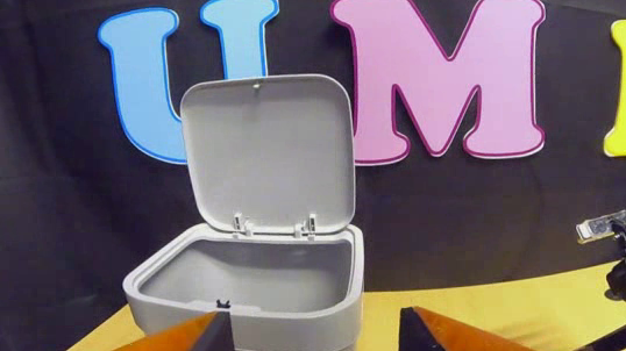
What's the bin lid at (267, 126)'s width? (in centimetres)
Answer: 20 cm
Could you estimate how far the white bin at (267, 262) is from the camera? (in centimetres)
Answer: 46 cm
